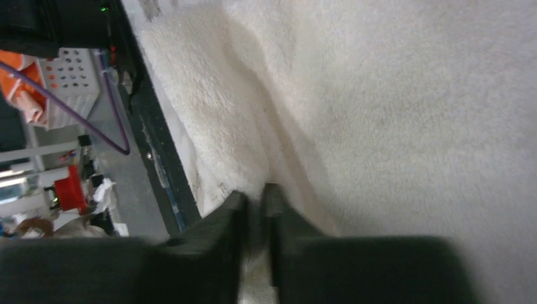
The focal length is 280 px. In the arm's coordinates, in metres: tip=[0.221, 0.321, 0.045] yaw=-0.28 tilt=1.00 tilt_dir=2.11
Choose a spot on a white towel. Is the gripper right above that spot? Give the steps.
White towel: at (353, 101)
Going straight down, the gripper lands at: (295, 174)
Offset right in the image ≈ 0.037 m
Offset up in the image ≈ 0.047 m
Image right, in the arm's axes = (cos(yaw), sin(yaw)) = (cos(-0.28), sin(-0.28)) = (0.961, -0.276)
Image up, in the arm's axes = (-sin(yaw), cos(yaw)) = (0.276, 0.961)
Move = offset right × image right + offset up × image up = 0.037 × (0.961, -0.276) + 0.047 × (0.276, 0.961) = (0.049, 0.035) m
New position = tip + move = (0.221, 0.321) + (0.049, 0.035) = (0.270, 0.356) m
Length of the move = √(0.049² + 0.035²) = 0.060 m
Lined up (within 0.02 m)? 0.060 ≥ 0.02, so no
